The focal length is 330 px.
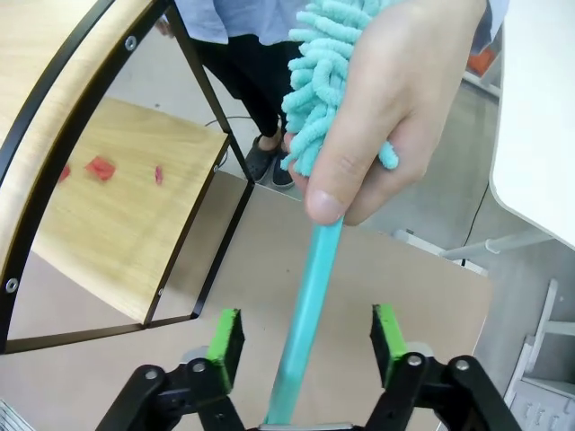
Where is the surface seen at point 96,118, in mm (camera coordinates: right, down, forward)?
(-223, -131, 346)

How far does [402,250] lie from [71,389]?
59.9 centimetres

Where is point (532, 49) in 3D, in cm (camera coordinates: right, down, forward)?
(49.8, -34.3, 42.9)

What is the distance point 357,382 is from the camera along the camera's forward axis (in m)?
0.387

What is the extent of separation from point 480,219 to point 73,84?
139.8 cm

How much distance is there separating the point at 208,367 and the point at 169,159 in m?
0.258

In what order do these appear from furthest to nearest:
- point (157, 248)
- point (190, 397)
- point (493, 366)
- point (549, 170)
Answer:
point (493, 366) > point (549, 170) > point (157, 248) > point (190, 397)

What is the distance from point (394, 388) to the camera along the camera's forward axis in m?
0.085

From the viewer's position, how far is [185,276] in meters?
0.456

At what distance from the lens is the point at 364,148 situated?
0.399 feet

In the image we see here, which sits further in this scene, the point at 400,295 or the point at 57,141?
the point at 400,295

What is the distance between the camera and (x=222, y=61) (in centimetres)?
66.4

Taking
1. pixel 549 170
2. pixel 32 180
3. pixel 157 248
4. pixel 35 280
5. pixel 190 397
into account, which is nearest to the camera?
pixel 190 397

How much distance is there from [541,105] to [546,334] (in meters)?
1.171

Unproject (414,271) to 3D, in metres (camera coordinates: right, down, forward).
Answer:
(0.184, 0.063, 0.414)

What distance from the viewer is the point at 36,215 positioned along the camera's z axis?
0.441 feet

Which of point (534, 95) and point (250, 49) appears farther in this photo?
point (250, 49)

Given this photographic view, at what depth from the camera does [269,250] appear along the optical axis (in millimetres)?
444

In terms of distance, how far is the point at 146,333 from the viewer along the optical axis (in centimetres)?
44.9

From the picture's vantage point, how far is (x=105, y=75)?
0.478 feet

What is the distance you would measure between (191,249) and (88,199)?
0.574 ft

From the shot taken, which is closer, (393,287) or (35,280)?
(393,287)

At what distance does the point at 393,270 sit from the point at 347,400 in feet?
0.610
